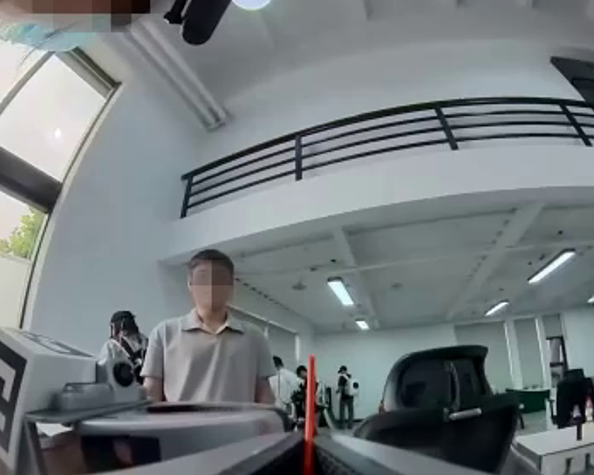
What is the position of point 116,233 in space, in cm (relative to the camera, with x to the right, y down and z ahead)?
(-168.0, -11.8, 224.2)

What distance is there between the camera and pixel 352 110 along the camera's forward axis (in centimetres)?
269.2

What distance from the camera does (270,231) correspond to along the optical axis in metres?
2.305

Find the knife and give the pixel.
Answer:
(309, 421)

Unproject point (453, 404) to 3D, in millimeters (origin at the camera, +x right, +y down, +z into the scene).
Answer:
(359, 362, 438)

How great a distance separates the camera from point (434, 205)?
190.5 cm

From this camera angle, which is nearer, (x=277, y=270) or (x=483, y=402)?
(x=483, y=402)

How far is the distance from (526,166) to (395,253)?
1.708m

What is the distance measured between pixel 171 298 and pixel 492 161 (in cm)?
332.7

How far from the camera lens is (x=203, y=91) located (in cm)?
326.1

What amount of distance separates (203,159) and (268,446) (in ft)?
11.928

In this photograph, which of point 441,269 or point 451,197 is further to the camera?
point 441,269

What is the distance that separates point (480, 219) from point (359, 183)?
4.419ft

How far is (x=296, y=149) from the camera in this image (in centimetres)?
273.2

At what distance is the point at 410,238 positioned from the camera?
270.0cm

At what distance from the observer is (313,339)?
14.654ft

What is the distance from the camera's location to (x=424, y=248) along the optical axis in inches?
111.97

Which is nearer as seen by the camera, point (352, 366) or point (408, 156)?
point (408, 156)
